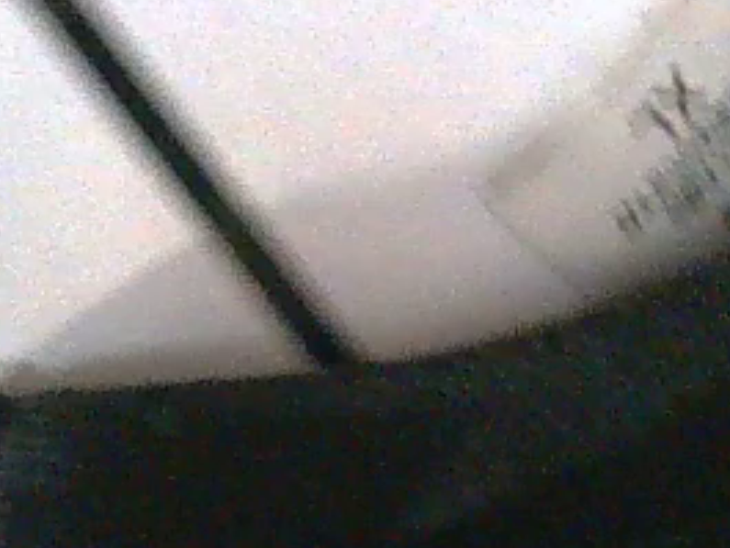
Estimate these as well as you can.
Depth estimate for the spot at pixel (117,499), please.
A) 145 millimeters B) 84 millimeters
B
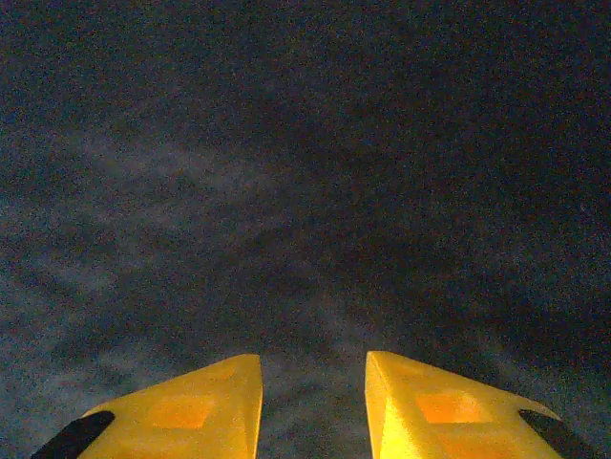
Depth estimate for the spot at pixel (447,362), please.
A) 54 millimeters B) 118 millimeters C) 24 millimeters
B
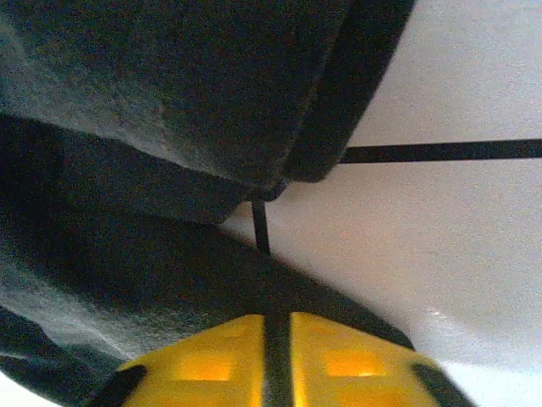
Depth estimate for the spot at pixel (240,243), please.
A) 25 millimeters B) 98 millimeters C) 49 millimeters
B
